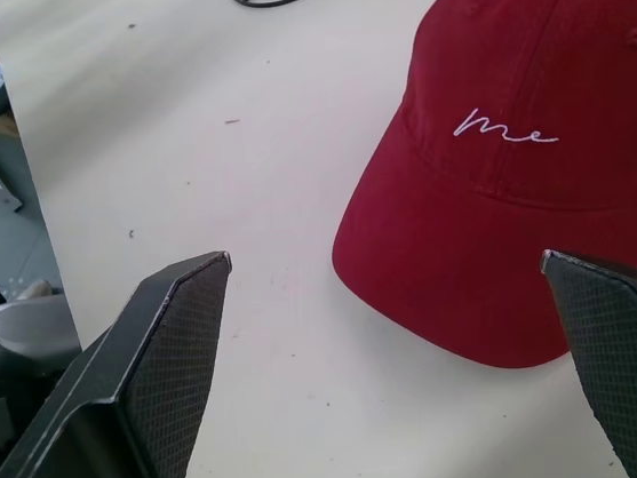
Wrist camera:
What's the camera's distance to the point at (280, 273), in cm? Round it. 27
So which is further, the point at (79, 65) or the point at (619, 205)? point at (79, 65)
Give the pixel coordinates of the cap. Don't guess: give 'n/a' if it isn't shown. (530, 177)
